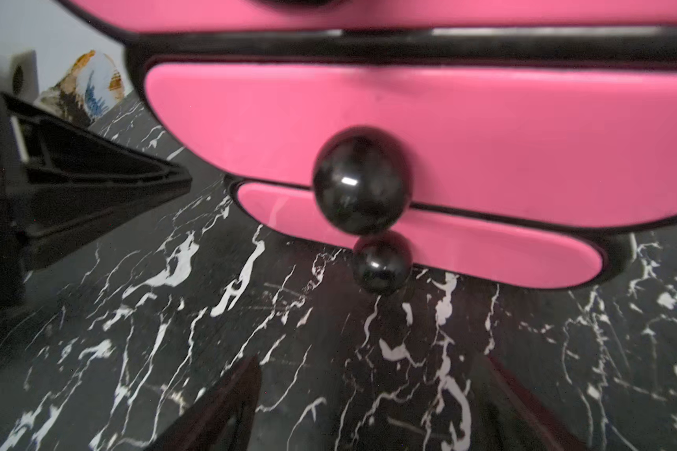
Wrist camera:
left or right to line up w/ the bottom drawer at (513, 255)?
Right, as far as I can tell.

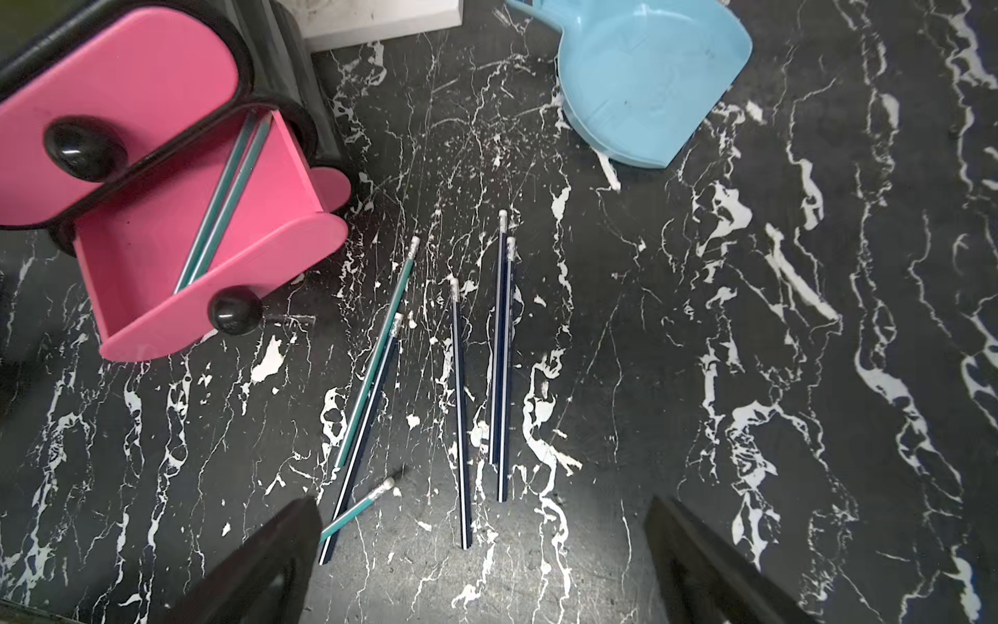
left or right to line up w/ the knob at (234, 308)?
Left, as far as I can tell.

